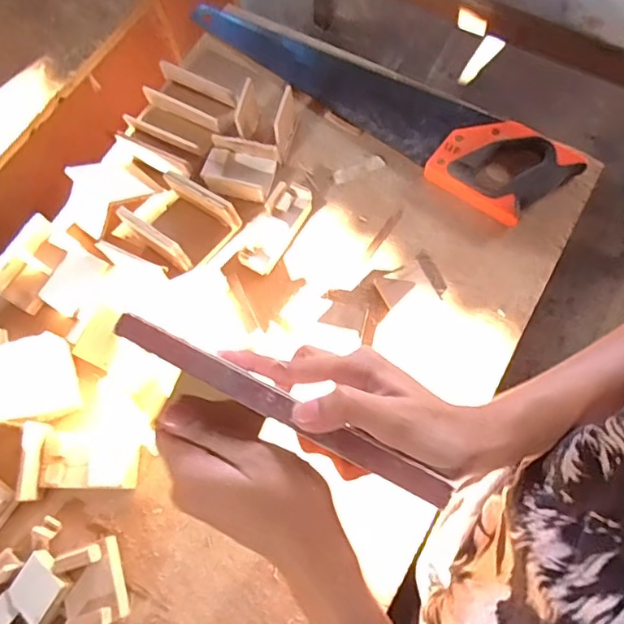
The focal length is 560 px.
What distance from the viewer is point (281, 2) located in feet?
5.676

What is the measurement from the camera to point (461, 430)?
293 mm

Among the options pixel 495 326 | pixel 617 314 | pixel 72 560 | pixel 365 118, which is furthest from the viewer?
pixel 617 314

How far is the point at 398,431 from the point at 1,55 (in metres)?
0.740

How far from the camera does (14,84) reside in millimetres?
688

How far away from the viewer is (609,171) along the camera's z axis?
147.6 centimetres

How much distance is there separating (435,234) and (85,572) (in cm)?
49.0

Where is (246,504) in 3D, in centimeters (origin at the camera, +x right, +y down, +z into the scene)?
(-3.2, 9.4, 27.2)

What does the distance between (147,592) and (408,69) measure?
1641 millimetres

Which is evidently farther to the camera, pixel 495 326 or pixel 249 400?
pixel 495 326

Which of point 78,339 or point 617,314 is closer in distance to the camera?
point 78,339

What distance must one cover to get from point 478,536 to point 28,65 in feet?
2.417

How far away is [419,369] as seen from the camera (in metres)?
0.586

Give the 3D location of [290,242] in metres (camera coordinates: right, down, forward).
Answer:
(-0.024, -0.077, 0.619)

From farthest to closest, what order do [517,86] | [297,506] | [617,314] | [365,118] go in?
[517,86], [617,314], [365,118], [297,506]

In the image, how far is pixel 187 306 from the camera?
570 millimetres

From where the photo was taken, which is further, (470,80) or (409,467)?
(470,80)

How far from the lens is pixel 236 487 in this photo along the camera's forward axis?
0.890 ft

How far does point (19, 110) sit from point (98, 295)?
0.283 m

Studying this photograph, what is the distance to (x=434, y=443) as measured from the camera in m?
0.281

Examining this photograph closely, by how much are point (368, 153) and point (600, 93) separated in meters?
1.096

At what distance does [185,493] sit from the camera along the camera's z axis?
0.279 m

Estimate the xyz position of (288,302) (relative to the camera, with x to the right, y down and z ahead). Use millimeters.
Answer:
(-26, -10, 609)
